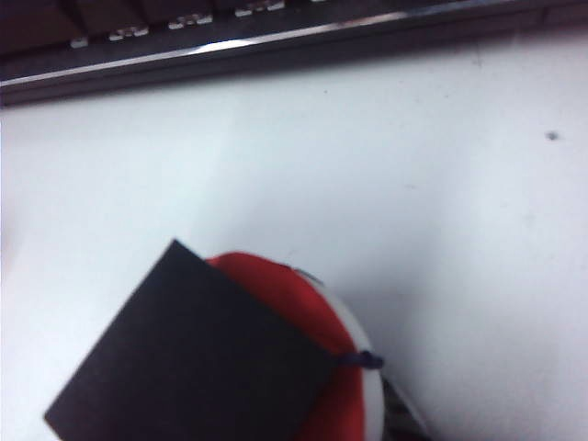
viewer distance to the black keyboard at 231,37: 4.9 in
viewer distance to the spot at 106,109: 6.4 in
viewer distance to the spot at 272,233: 4.9 in
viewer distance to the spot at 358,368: 2.6 in
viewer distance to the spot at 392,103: 4.9 in
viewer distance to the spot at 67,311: 5.4 in
